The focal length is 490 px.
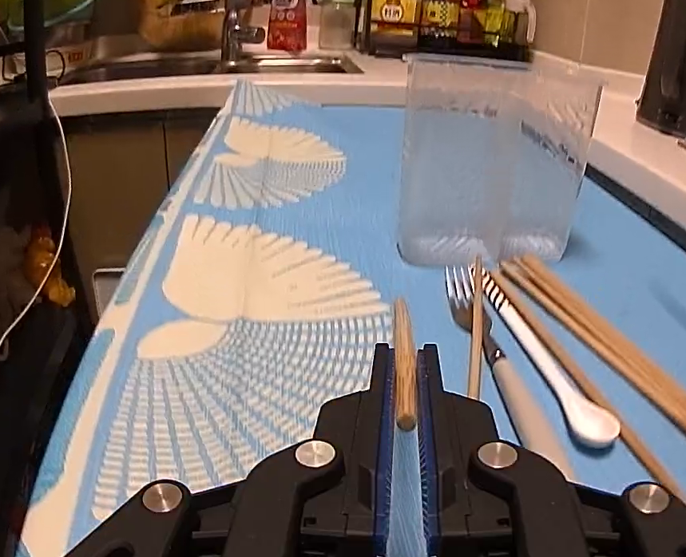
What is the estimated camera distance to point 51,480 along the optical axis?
180 millimetres

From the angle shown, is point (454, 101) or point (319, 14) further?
point (319, 14)

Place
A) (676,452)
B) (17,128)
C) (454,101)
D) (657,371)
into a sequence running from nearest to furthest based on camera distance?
(676,452)
(657,371)
(454,101)
(17,128)

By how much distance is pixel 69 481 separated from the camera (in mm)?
182

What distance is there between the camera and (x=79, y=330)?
850mm

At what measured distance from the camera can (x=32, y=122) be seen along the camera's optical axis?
0.646 m

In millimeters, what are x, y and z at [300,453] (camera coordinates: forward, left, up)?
(81, 8, -30)

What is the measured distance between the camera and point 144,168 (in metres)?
0.792

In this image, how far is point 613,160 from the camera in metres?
0.516

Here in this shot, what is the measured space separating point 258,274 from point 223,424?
0.454ft

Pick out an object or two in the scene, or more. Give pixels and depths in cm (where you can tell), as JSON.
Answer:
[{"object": "blue cloth", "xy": [279, 162], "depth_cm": 53.5}, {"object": "holder", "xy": [490, 162], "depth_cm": 33.8}, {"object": "wooden chopstick", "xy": [404, 363]}, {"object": "fork", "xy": [461, 306], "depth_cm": 32.5}, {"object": "white spoon", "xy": [555, 369], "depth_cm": 26.1}]

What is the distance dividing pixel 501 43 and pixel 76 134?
39.27 inches

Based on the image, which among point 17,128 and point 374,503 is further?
point 17,128

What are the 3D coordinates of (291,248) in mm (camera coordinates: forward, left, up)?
(382, 40, 23)

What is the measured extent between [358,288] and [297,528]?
0.906ft

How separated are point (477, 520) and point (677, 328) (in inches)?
12.67

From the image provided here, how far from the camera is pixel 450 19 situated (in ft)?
3.538

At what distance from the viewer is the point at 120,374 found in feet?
0.794
